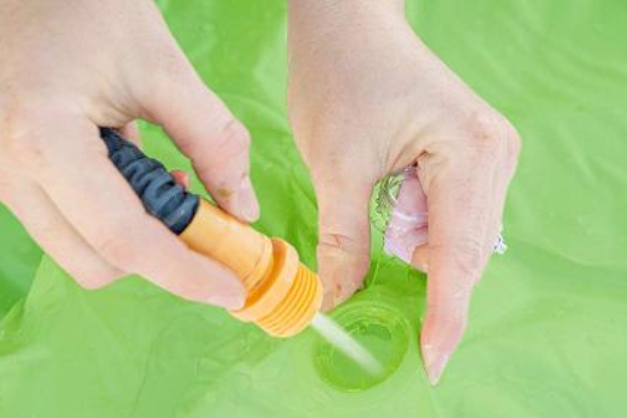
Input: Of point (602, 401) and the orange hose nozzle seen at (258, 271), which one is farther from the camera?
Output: Probably point (602, 401).
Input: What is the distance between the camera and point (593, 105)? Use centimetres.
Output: About 88.1 centimetres.
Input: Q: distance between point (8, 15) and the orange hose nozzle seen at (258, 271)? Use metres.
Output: 0.160 metres or so.
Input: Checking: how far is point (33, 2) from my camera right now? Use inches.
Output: Roughly 24.9 inches from the viewpoint.
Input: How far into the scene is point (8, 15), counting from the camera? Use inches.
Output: It's roughly 24.9 inches from the lens.
